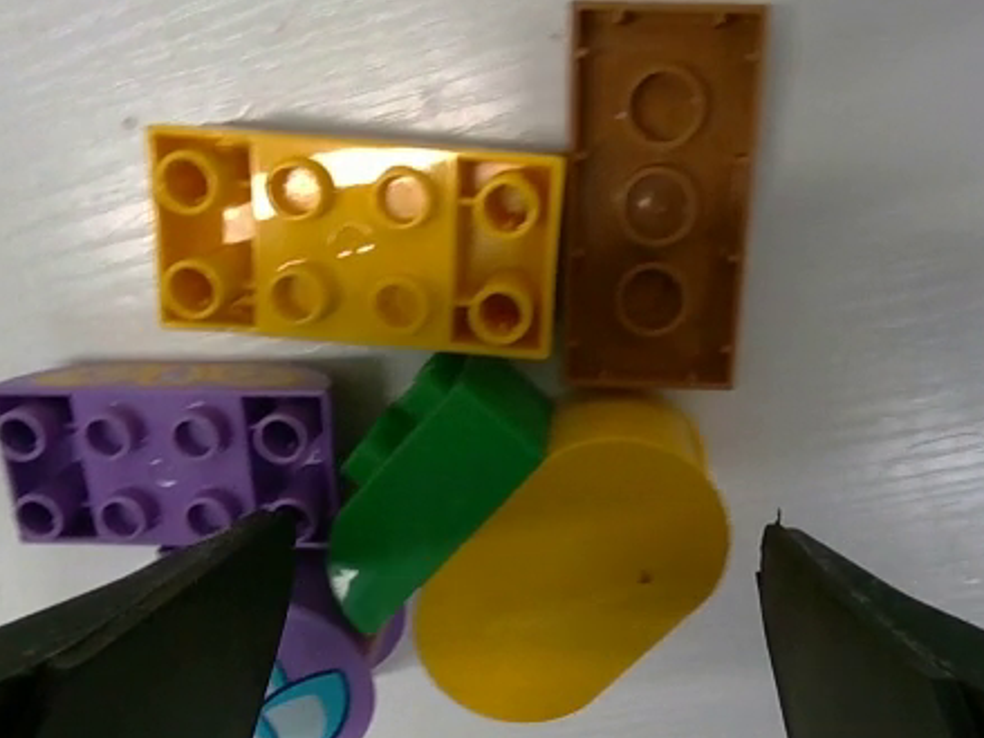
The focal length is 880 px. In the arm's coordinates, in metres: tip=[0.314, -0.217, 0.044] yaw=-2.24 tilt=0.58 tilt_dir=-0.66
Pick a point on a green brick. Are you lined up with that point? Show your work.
Green brick: at (458, 440)
Spot straight below the gripper: (520, 539)
Error right in the image ~ -0.010 m
Error up in the image ~ 0.018 m
Image right, in the arm's axes = (cos(yaw), sin(yaw)) = (cos(-2.24), sin(-2.24)) = (-0.620, -0.784)
Image up, in the arm's axes = (-sin(yaw), cos(yaw)) = (0.784, -0.620)
Move = error right * image right + error up * image up = -0.010 * (-0.620, -0.784) + 0.018 * (0.784, -0.620) = (0.020, -0.003) m
Target = tip + move = (0.314, -0.217) + (0.020, -0.003) = (0.334, -0.220) m
Length of the move = sqrt(0.020**2 + (-0.003)**2) = 0.02022 m
Lined up (within 0.02 m)? 0.02022 >= 0.02, so no
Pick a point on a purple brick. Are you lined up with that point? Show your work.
Purple brick: at (124, 451)
Spot straight below the gripper: (520, 539)
Error right in the image ~ -0.071 m
Error up in the image ~ 0.012 m
Image right, in the arm's axes = (cos(yaw), sin(yaw)) = (cos(-2.24), sin(-2.24)) = (-0.620, -0.784)
Image up, in the arm's axes = (-sin(yaw), cos(yaw)) = (0.784, -0.620)
Move = error right * image right + error up * image up = -0.071 * (-0.620, -0.784) + 0.012 * (0.784, -0.620) = (0.053, 0.048) m
Target = tip + move = (0.314, -0.217) + (0.053, 0.048) = (0.367, -0.169) m
Length of the move = sqrt(0.053**2 + 0.048**2) = 0.072 m
Lined up (within 0.02 m)? 0.072 >= 0.02, so no
